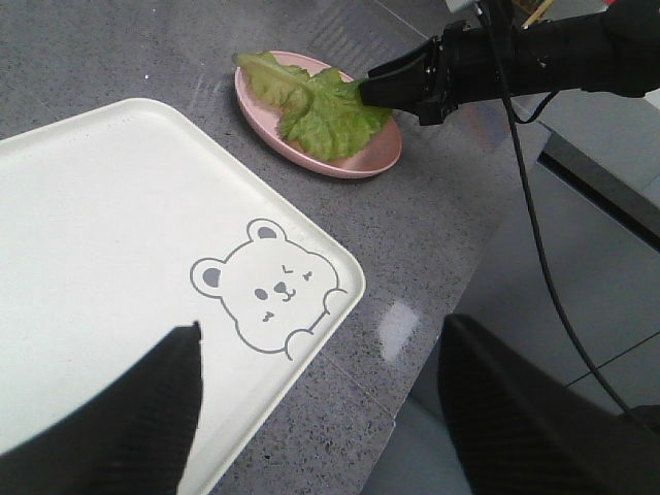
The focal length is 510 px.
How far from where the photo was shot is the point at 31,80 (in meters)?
0.43

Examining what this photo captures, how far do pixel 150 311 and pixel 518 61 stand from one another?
0.34 metres

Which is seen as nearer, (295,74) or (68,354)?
(68,354)

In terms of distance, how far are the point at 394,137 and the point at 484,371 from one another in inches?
19.85

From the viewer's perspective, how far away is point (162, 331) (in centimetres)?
32.7

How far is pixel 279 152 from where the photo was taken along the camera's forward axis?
485 millimetres

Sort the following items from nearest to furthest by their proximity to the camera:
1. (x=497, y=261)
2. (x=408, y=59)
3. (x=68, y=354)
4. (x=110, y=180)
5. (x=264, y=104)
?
(x=68, y=354), (x=110, y=180), (x=408, y=59), (x=264, y=104), (x=497, y=261)

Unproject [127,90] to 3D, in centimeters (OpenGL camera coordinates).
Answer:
(-17.6, 12.8, -47.8)

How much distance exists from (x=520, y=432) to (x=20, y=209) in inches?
13.79

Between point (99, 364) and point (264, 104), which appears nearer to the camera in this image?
point (99, 364)

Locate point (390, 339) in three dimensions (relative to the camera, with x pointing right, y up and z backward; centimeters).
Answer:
(5.9, -9.0, -40.6)

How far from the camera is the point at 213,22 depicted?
0.63 metres

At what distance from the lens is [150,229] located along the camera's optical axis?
14.81 inches

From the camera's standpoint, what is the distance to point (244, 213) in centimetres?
42.5

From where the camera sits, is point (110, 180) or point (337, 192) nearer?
point (110, 180)

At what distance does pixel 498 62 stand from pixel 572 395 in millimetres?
377

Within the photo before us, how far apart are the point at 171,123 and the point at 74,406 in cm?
26.3

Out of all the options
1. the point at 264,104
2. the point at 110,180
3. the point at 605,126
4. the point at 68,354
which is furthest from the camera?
the point at 605,126

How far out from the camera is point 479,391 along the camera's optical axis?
3.79 inches

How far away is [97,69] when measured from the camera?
1.577 feet

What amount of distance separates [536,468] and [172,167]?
15.50 inches

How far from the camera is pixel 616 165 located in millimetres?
846

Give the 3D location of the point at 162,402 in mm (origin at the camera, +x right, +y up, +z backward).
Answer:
(-27, -31, -91)
